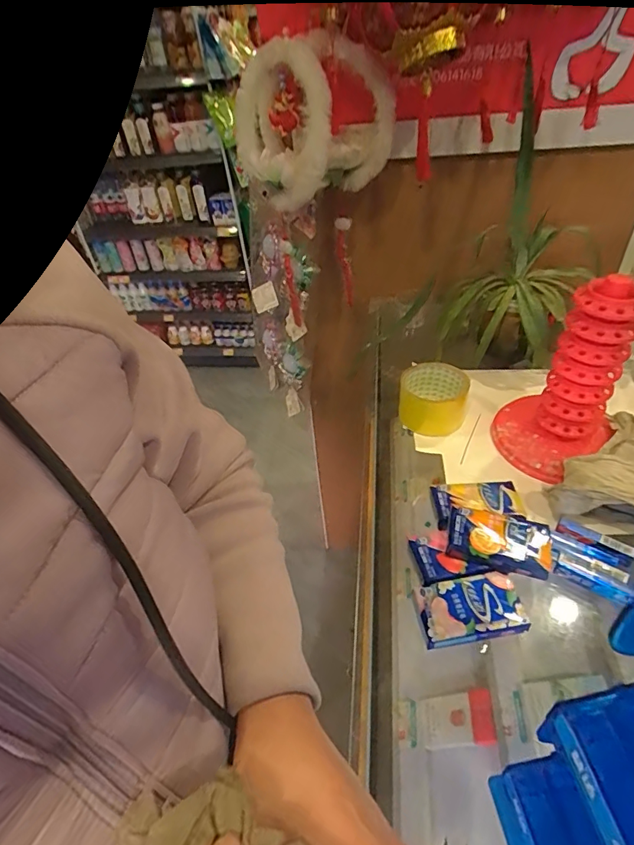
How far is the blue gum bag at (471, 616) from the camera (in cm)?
42.0
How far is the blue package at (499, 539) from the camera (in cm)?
45.3
